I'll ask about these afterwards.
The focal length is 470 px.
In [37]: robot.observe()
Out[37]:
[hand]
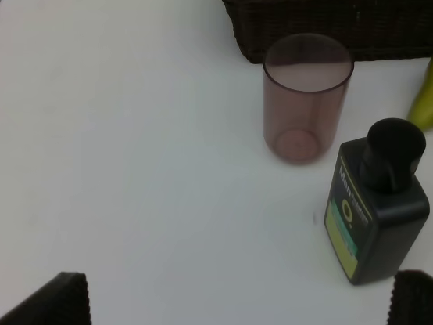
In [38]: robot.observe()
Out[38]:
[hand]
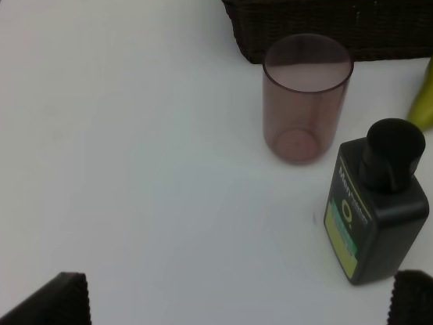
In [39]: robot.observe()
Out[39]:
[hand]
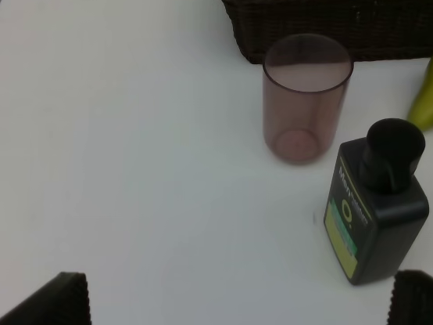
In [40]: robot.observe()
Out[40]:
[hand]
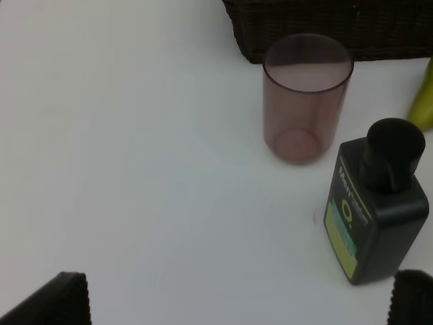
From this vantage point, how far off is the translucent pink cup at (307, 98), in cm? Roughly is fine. 34 cm
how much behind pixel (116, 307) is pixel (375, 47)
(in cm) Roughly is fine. 12 cm
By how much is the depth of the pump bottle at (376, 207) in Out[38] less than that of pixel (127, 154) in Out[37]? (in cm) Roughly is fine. 16 cm
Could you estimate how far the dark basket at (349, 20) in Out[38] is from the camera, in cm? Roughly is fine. 43 cm
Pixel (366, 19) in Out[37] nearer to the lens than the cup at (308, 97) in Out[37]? no
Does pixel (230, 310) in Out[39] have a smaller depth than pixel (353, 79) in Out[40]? yes
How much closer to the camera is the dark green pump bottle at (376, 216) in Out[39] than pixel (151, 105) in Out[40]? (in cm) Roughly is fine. 19 cm
